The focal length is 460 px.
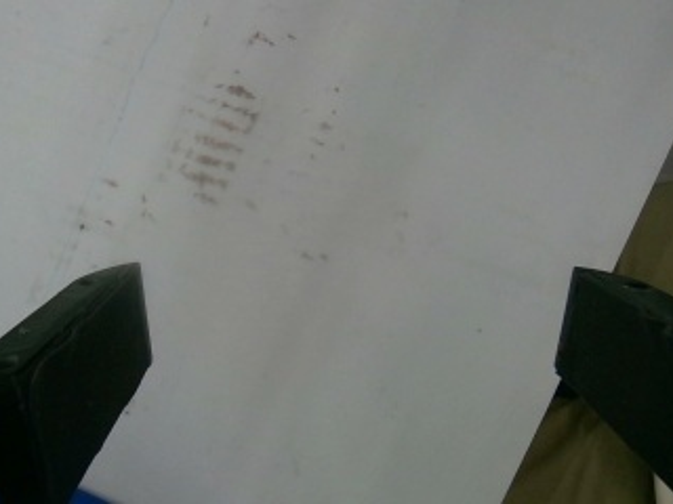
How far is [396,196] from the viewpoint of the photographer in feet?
0.88

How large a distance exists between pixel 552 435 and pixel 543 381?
6.87 inches

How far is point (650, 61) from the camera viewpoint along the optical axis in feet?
0.89

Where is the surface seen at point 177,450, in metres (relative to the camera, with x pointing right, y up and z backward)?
(-0.095, -0.119, -0.266)

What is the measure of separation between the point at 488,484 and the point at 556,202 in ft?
0.55

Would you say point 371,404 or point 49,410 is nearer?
point 49,410

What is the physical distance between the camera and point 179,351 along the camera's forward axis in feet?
0.87

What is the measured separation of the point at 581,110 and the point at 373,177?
0.12m

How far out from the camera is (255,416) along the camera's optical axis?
0.27 metres

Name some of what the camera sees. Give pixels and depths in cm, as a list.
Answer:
- stained sheet (301,211): 26.7 cm

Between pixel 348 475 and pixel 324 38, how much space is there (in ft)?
0.84

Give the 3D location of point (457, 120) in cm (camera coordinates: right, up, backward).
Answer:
(6.9, 7.6, -26.9)

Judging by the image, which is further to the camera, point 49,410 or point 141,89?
point 141,89

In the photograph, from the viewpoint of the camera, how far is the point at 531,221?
270mm

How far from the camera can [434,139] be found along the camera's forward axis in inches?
10.58

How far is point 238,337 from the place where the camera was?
267 mm

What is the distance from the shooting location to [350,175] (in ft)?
0.88
